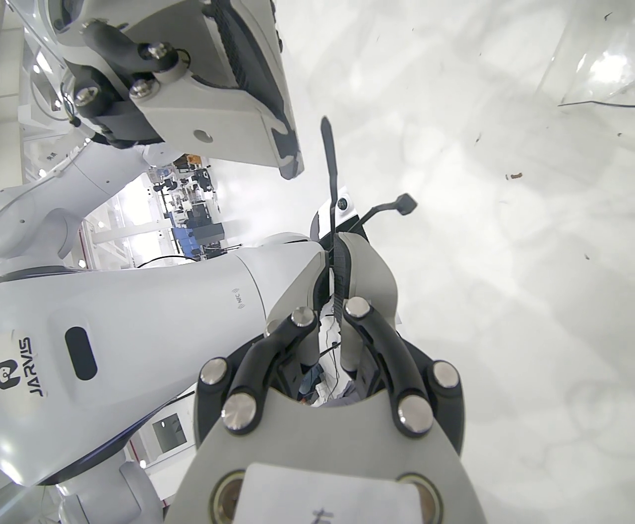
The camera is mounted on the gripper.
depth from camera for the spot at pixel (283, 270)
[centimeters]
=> roughly 51.1 cm
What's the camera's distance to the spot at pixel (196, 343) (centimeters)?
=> roughly 39.6 cm
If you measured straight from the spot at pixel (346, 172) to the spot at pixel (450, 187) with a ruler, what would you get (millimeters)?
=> roughly 163 mm
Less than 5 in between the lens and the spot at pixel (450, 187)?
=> nope
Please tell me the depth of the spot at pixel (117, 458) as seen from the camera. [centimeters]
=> roughly 32.6 cm
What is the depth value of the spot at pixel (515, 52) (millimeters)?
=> roughly 162 mm
